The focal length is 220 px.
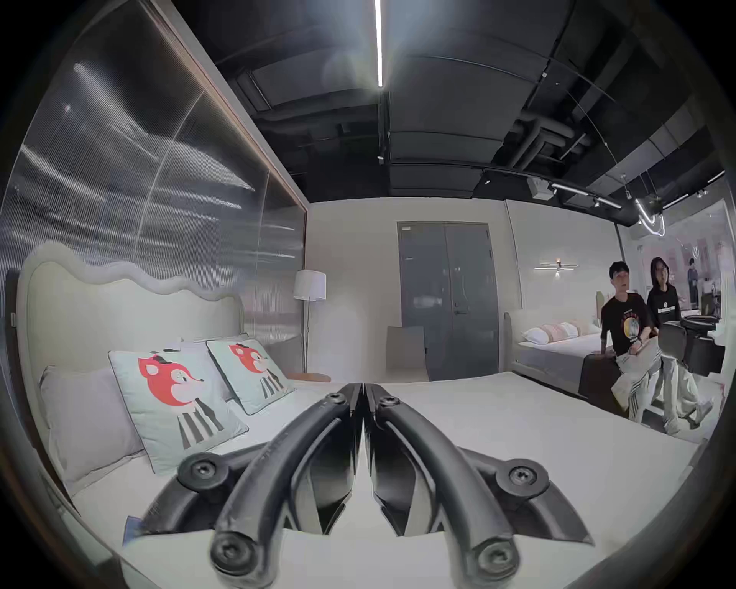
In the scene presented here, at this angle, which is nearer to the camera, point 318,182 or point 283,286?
point 283,286

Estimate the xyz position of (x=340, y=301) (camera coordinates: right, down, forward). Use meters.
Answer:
(-0.384, 0.107, 2.991)

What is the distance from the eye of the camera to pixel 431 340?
9.377ft

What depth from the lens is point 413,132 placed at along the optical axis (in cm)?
182.7

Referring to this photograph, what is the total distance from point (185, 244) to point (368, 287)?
230.1 cm

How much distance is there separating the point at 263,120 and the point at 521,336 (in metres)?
4.640

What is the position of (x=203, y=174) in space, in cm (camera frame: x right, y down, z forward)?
(-113.4, -82.2, 106.6)

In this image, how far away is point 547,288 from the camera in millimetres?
2741

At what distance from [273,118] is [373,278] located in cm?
268.8

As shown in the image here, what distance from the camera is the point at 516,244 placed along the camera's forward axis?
2.871m

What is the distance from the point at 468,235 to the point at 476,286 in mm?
769

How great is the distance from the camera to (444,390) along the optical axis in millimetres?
1102

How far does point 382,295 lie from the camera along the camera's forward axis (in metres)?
2.967

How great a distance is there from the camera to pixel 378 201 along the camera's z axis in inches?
123.48

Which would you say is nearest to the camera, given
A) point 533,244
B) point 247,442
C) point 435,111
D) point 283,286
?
point 247,442

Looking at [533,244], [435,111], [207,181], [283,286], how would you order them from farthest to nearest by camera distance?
[533,244], [283,286], [435,111], [207,181]

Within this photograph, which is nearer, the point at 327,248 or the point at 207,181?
the point at 207,181

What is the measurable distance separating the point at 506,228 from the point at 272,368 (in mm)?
3604

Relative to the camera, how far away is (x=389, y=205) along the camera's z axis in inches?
122.67

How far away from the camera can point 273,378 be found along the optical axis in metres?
1.032

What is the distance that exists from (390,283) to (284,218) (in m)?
1.631

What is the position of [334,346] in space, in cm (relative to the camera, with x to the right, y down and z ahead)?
(-47.1, 72.2, 291.5)
